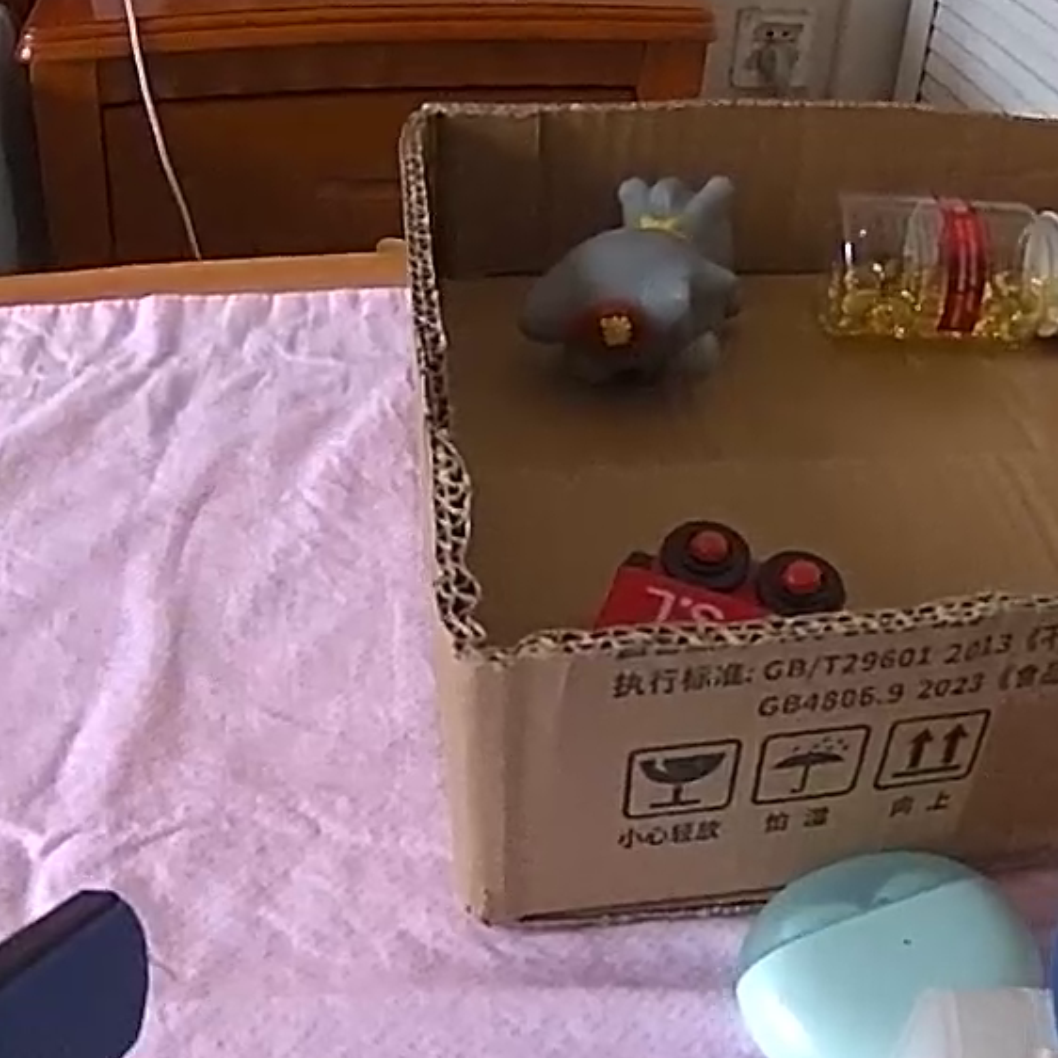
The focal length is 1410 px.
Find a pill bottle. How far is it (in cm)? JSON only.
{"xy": [925, 264], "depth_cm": 40.1}
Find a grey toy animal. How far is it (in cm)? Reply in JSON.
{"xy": [642, 298], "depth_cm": 36.3}
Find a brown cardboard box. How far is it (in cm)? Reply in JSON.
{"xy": [989, 706], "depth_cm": 25.0}
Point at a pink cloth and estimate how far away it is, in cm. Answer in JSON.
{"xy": [89, 605], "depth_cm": 33.3}
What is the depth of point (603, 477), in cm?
35.6
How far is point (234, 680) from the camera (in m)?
0.32
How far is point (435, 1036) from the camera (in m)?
0.25
